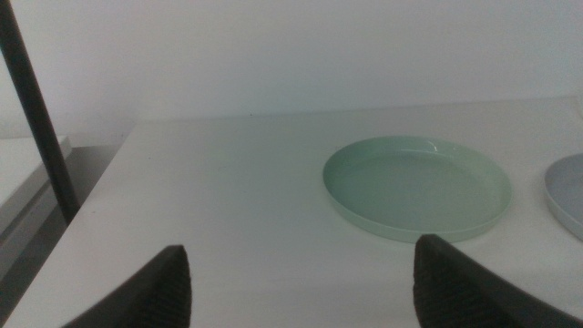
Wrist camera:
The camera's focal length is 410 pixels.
> Please report the up or down distance, in the wrist camera image, between the gripper's pointing line and the dark pole. In m, please. Answer in a sentence.
Moving 0.029 metres up aligns it.
> Is the mint green bowl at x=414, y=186 to the gripper's left or to its right? Tell me briefly.
Right, I think.
> Depth estimate for the dark pole, please. In m, please. Answer in a sentence.
It's roughly 0.344 metres from the lens.
> The mint green bowl: how far in front of the fingers, along the direction the hand points in m? Tell me briefly.
About 0.295 metres.
> Is the dark pole on the gripper's right or left side? Tell me briefly.
From what I can see, left.
